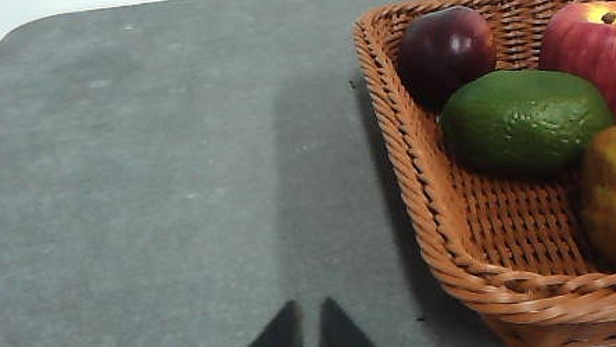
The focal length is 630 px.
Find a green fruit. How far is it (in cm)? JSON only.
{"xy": [526, 120], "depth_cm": 31.0}
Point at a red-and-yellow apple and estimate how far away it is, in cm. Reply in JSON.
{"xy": [606, 53], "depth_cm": 32.8}
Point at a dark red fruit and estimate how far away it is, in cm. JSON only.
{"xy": [447, 50], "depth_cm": 37.7}
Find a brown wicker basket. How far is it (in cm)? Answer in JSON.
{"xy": [511, 276], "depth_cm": 21.6}
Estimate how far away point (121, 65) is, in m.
0.559
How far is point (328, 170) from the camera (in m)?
0.383
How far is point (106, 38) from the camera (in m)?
0.627
